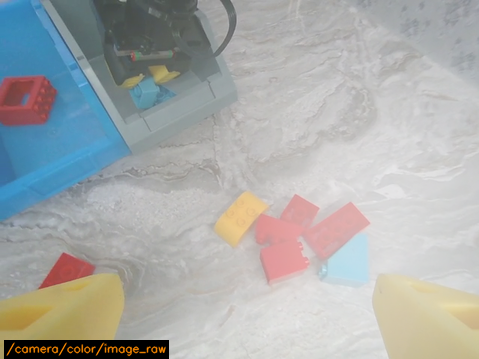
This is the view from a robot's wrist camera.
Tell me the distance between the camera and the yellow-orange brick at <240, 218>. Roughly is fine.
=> Close to 32 cm.
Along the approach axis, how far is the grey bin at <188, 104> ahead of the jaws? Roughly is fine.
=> Something like 29 cm.
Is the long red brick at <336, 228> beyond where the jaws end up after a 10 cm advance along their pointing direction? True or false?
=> true
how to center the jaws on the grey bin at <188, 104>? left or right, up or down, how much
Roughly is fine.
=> Shift 7 cm to the left and 0 cm up.
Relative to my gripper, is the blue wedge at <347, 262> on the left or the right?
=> right
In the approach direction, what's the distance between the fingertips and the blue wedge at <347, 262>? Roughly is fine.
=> That'd be 15 cm.
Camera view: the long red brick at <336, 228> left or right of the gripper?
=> For the long red brick at <336, 228>, it's right.
